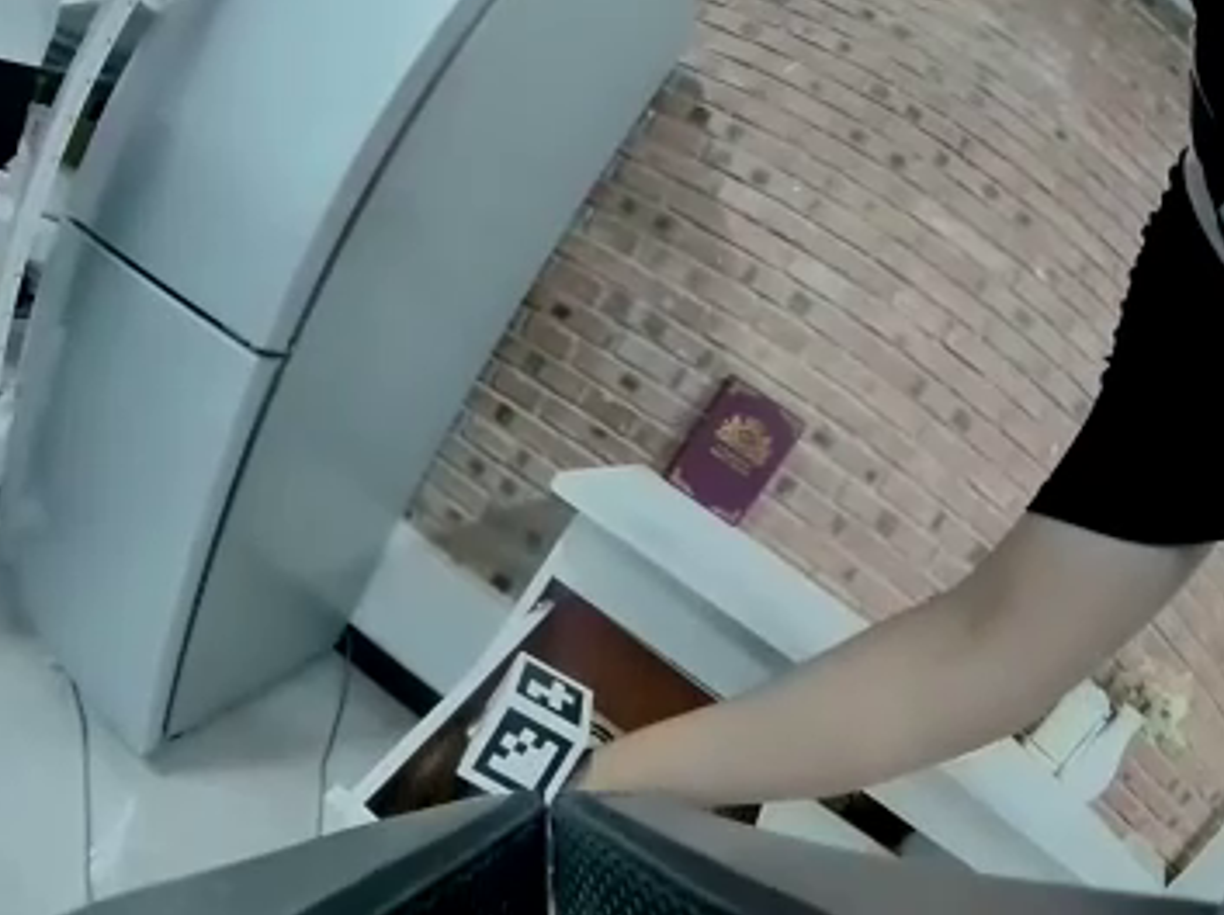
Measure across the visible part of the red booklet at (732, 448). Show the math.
Real span ≈ 17.4 cm
Opposite edges: (691, 421), (774, 477)
Apparent span = √((774 - 691)² + (477 - 421)²) = 100 px
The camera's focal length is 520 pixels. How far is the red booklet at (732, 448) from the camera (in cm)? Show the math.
Distance from the camera = focal length × real span / apparent span = 520 × 17.4 / 100 = 90.5 cm
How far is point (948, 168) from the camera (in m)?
0.699
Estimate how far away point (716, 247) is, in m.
0.855
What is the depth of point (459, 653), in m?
1.104
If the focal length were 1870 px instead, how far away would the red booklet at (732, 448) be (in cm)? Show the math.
Distance from the camera = focal length × real span / apparent span = 1870 × 17.4 / 100 = 325.4 cm
